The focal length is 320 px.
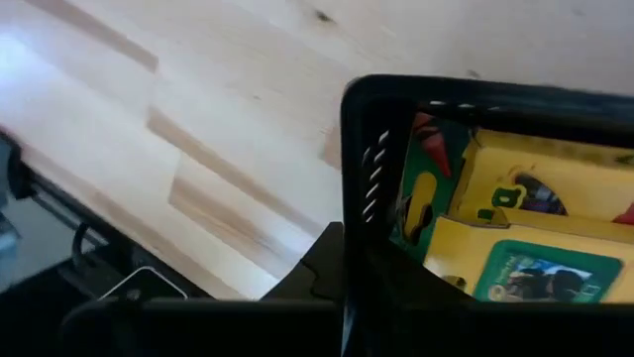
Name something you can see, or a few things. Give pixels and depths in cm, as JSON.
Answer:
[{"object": "crayon boxes", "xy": [515, 238], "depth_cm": 10.1}]

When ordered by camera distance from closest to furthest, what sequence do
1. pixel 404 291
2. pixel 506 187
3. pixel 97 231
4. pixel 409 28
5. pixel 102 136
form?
pixel 404 291 < pixel 506 187 < pixel 409 28 < pixel 102 136 < pixel 97 231

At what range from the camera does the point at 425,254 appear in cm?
11.5

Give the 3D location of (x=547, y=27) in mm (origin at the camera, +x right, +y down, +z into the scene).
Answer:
(76, -51, 106)

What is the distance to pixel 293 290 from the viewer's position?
0.062 metres

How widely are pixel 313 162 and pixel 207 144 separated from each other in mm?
63

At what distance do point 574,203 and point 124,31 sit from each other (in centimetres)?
21.3

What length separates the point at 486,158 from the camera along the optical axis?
9.9cm

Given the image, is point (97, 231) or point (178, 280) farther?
point (97, 231)

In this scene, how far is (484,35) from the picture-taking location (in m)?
0.113

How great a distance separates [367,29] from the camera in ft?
0.415

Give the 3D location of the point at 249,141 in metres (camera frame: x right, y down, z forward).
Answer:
(-0.036, -0.020, 0.168)

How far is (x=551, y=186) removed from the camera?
98mm

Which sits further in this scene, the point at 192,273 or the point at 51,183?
the point at 51,183

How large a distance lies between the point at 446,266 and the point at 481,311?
8.2 centimetres

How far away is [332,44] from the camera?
0.134 metres

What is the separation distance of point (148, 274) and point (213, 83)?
5.72 inches

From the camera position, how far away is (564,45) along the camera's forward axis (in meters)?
0.107
